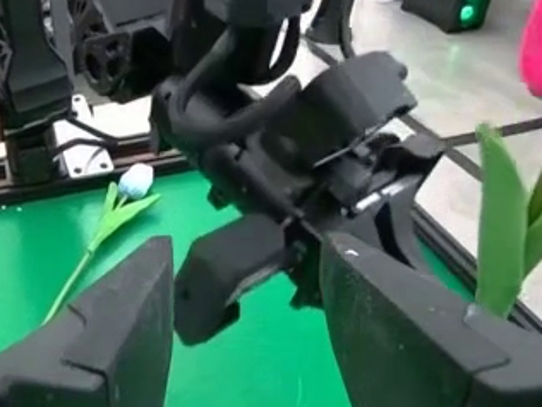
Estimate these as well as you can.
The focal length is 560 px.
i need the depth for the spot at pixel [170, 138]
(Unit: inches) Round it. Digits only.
11
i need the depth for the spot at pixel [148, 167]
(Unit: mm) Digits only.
631
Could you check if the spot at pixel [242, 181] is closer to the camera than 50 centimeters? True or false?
True
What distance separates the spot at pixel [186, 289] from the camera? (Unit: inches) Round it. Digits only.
9
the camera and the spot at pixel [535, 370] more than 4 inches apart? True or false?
False
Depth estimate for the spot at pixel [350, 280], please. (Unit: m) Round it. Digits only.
0.09
